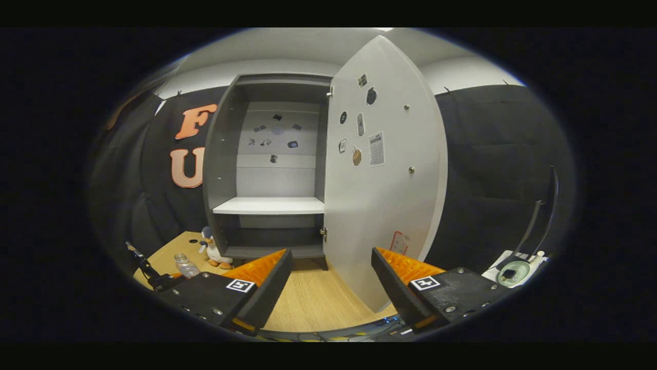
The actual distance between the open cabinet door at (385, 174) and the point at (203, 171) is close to 561 millimeters.
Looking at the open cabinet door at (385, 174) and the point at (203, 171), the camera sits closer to the open cabinet door at (385, 174).
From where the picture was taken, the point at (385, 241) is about 218 millimeters away.
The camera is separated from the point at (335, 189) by 446 millimeters.
